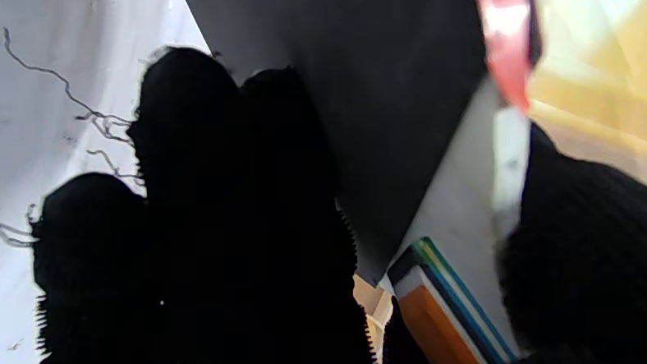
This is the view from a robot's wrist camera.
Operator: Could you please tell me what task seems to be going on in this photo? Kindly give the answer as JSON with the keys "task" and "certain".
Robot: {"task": "possibly handling or reaching toward a flat dark panel-like object", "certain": false}
Operator: What's the camera depth reading for the spot at column 378, row 37?
Robot: Approximately 2.9 inches
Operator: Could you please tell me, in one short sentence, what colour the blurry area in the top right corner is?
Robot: It is mostly yellow.
Operator: Range to the spot at pixel column 627, row 103?
Robot: Approximately 20.0 inches
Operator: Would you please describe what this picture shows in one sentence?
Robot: It is a blurry close-up of dark, fuzzy-edged finger-like shapes in front of a flat dark panel, with a striped item at the bottom, a pale surface on the left and a yellowish area at the upper right.
Operator: For this photo, is the spot at pixel column 634, row 77 or the spot at pixel column 254, row 54 closer to the camera?
Robot: The spot at pixel column 254, row 54
